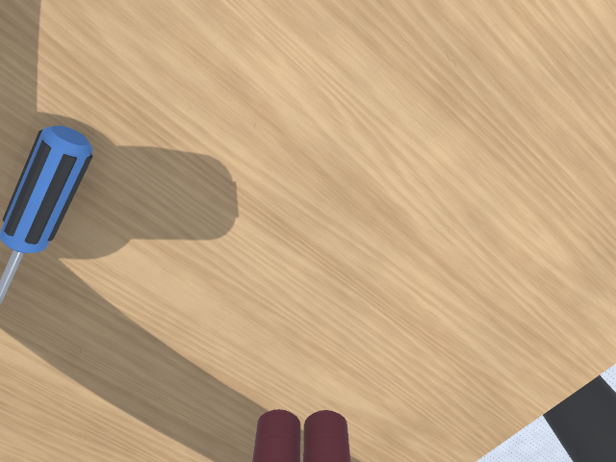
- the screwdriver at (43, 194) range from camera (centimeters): 20.3
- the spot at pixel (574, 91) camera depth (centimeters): 20.7
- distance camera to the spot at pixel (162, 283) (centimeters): 24.9
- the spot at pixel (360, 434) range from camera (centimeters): 30.2
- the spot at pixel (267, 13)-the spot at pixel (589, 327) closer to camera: spot at pixel (267, 13)
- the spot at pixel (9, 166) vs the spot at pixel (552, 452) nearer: spot at pixel (9, 166)
